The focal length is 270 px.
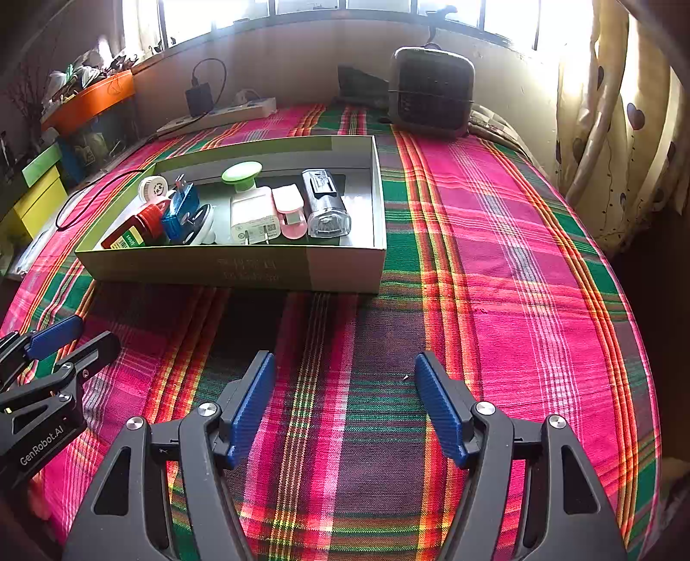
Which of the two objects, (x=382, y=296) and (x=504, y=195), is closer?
(x=382, y=296)

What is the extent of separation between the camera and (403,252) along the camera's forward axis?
17.0cm

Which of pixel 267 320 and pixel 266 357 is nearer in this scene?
pixel 266 357

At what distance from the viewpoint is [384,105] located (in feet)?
1.312

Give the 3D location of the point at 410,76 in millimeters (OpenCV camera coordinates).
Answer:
(89, -282, 258)

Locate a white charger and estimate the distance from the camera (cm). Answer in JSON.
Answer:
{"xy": [252, 217], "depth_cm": 16.0}

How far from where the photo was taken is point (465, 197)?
0.217 metres

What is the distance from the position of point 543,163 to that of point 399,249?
52.0 cm

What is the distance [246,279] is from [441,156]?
26.6 cm

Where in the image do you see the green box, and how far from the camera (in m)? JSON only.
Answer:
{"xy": [241, 269], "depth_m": 0.138}

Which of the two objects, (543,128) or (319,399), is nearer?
(319,399)

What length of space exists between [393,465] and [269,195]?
0.182 m

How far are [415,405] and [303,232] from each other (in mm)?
123

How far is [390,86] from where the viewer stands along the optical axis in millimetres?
289

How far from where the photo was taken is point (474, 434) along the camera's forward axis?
6.5 centimetres

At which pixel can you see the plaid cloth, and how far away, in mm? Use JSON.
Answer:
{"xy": [496, 258], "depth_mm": 168}

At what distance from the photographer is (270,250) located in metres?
0.125

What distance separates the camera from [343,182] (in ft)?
0.720

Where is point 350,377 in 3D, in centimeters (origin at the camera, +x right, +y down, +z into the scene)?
(0.4, 4.1, 12.1)

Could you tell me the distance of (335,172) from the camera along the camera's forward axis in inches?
9.05
